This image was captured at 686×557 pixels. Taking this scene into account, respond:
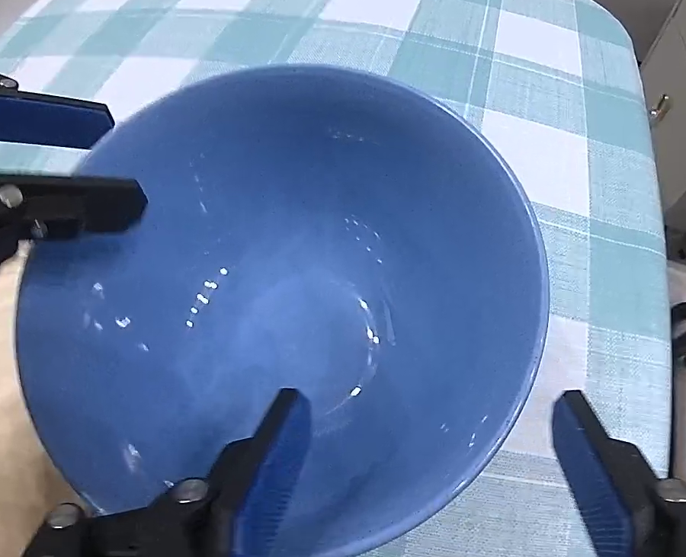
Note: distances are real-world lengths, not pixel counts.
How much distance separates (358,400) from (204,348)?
0.07 meters

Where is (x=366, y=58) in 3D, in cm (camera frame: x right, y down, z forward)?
(1.2, -16.5, 32.4)

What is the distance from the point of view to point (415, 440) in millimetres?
145

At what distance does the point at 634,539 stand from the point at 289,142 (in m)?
0.17

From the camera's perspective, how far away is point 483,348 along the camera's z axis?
0.448 ft

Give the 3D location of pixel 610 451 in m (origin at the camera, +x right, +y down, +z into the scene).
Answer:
(0.052, 0.035, 0.078)

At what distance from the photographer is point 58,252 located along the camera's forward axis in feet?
0.49

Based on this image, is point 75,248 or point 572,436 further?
point 75,248

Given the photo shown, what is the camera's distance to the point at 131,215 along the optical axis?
144mm

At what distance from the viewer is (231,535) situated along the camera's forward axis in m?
0.07

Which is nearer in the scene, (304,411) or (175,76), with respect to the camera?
(304,411)

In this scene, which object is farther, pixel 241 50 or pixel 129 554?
pixel 241 50

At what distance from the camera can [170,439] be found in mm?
159

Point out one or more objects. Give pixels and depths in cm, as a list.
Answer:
- blue bowl (288, 305): 19.7 cm

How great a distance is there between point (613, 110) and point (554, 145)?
3.15 inches

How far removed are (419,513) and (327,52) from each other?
0.33 metres

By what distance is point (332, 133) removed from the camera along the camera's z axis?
0.18 m

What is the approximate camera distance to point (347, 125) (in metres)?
0.17
